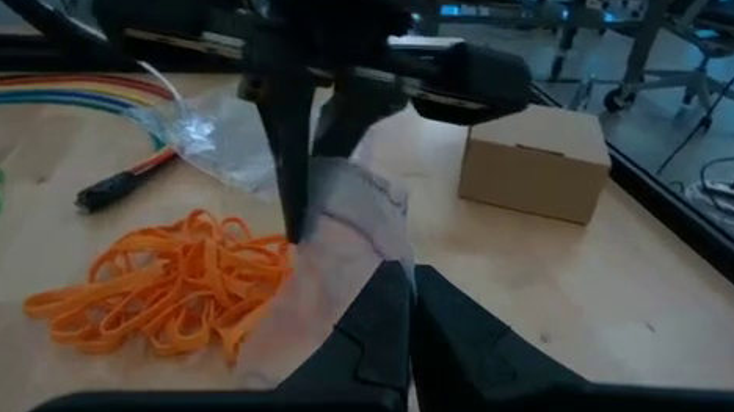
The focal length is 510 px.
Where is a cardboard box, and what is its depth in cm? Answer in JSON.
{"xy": [538, 154], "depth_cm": 37.4}
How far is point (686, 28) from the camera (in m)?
2.55
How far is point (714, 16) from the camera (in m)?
2.48
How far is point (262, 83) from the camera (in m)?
0.21
